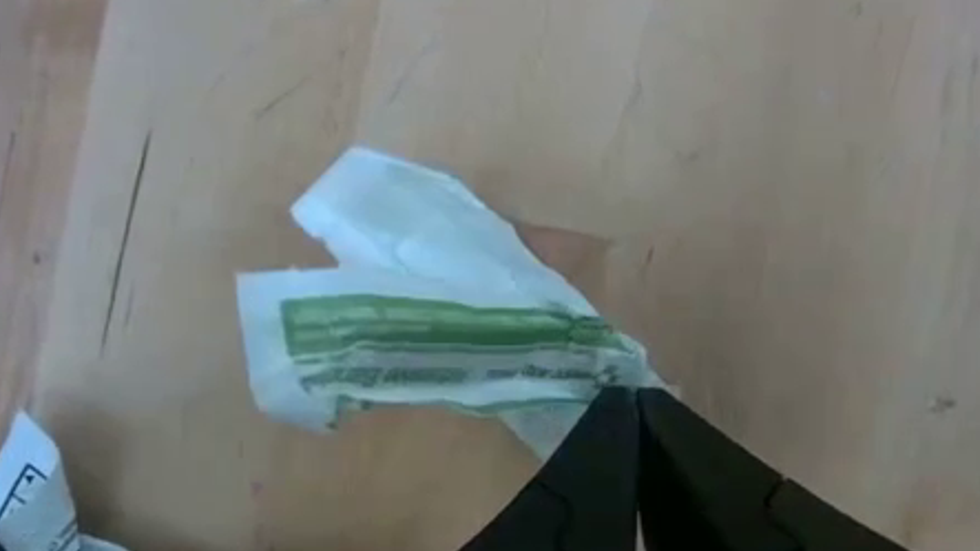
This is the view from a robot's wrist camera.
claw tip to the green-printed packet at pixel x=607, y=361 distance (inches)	0.5
